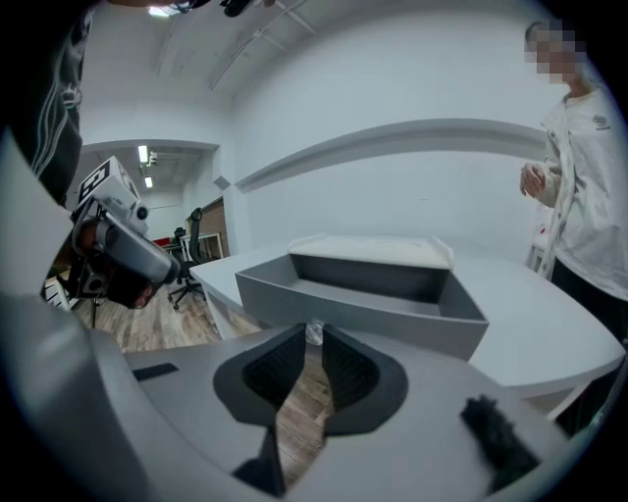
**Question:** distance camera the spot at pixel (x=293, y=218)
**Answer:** 59.9 in

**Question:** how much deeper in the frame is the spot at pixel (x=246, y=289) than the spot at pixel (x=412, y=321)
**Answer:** 2.8 in

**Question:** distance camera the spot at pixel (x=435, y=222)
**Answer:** 31.5 in

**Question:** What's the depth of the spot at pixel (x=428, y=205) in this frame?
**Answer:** 31.7 in

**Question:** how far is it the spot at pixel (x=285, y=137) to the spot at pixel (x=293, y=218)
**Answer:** 31.5 in

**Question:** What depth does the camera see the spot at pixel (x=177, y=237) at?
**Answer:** 160.3 in

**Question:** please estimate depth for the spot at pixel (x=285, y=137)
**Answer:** 46.6 in

